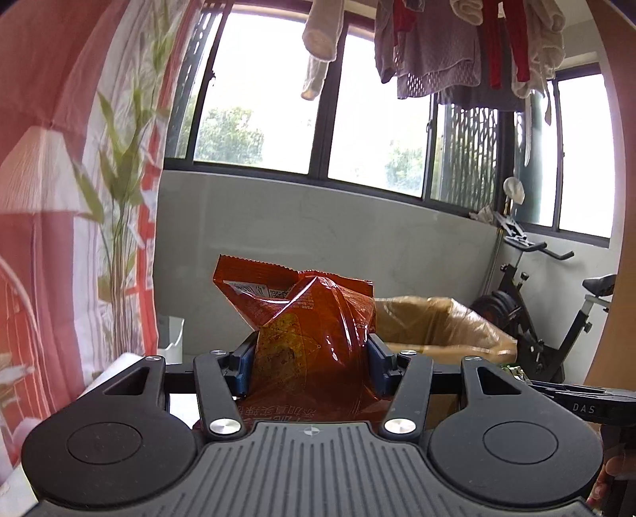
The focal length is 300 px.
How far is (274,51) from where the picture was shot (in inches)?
55.92

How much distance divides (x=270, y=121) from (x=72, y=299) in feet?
4.768

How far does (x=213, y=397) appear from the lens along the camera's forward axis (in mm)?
72

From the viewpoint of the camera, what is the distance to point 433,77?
1.148m

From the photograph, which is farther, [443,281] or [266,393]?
[443,281]

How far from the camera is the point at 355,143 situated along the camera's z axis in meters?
1.684

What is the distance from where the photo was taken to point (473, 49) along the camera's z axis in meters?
0.926

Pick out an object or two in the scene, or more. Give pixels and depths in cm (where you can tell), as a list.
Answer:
- exercise bike [574,337]
- orange snack bag [310,330]: 12.3 cm

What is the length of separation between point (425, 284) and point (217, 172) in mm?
1412

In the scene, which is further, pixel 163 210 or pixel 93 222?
pixel 163 210

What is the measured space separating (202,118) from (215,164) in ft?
0.980

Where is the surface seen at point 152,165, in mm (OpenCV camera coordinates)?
(-422, -273, 671)

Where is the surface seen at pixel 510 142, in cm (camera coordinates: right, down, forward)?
(162.5, -103.4, 187.9)

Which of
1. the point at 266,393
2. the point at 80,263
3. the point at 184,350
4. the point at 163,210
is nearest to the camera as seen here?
the point at 266,393

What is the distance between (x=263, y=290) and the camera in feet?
0.509

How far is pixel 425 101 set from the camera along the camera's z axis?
1715 millimetres

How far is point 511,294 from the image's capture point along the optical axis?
1.474 meters

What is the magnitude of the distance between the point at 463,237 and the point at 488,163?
810mm
